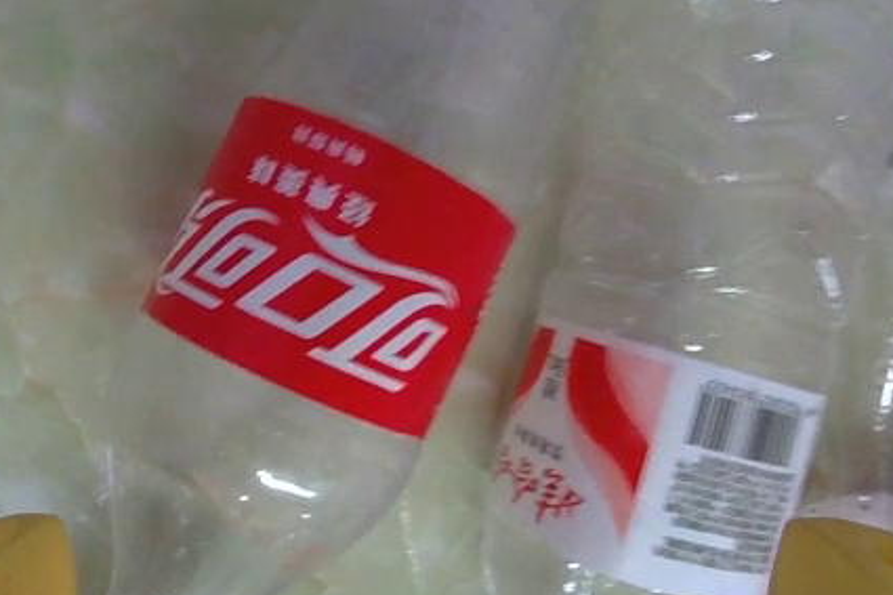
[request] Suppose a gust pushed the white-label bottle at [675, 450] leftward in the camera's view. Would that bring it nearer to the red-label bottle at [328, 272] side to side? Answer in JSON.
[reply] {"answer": "yes"}
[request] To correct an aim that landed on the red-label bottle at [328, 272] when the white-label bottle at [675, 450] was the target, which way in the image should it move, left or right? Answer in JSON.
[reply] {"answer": "right"}
